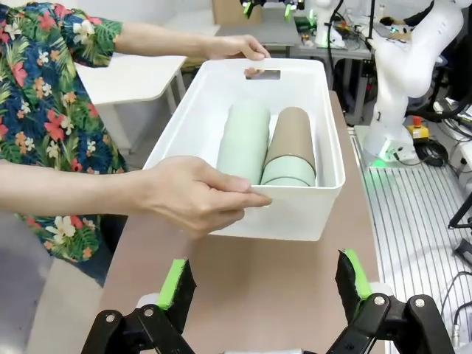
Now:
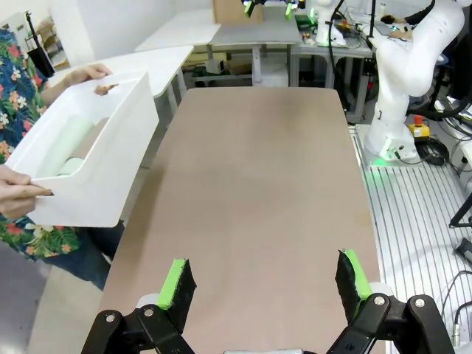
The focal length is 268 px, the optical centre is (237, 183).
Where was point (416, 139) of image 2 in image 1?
[415, 140]
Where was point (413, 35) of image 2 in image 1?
[412, 36]
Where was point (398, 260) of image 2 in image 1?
[397, 261]
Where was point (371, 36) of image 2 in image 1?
[370, 38]
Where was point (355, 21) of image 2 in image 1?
[354, 23]
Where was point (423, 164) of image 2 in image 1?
[422, 165]
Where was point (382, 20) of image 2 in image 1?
[381, 21]
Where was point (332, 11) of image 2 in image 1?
[332, 12]
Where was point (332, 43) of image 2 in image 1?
[331, 45]
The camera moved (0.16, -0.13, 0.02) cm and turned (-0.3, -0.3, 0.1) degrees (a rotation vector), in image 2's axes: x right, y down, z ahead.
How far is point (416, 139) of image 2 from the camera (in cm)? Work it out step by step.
In image 1: (415, 140)
Lens distortion: too large to triangulate
Depth ≈ 91.4 cm
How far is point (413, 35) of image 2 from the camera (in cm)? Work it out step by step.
In image 1: (412, 36)
Lens distortion: too large to triangulate
Depth ≈ 60.1 cm
